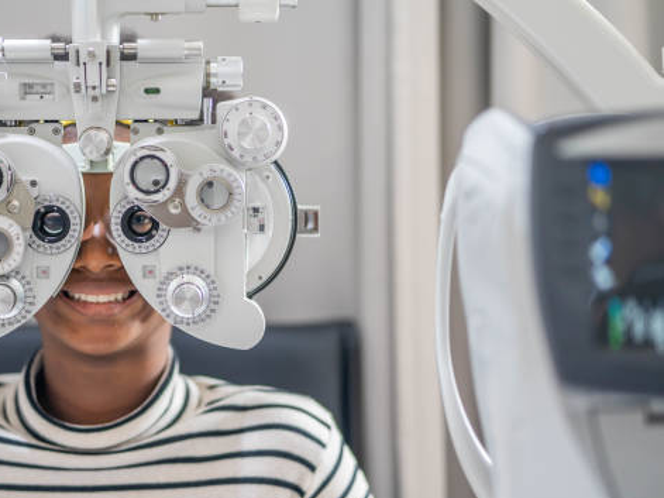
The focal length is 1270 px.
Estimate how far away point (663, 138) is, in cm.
73.7
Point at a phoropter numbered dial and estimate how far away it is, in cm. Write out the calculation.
Location: (254, 131)
Opposite edges: (248, 98), (257, 167)
Size in the image = √((257 - 248)² + (167 - 98)²) = 70 px
True size ≈ 4.7 cm
Depth = focal length × true size / size in the image = 1270 × 4.7 / 70 = 85.3 cm
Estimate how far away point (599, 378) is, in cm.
72.6
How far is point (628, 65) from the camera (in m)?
0.867
